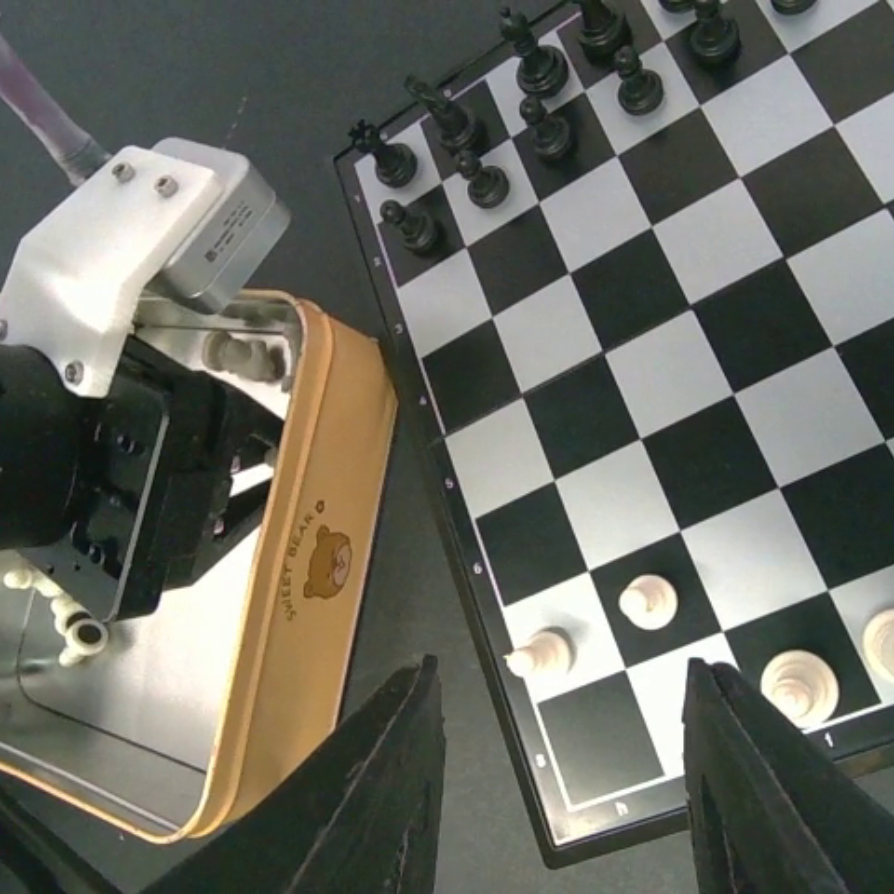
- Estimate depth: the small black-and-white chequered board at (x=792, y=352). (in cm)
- 21.7 cm
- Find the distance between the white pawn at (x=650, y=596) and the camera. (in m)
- 0.211 m
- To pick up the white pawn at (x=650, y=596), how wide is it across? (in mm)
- 16 mm
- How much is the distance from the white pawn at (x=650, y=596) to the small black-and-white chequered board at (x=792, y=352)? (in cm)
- 8.4 cm
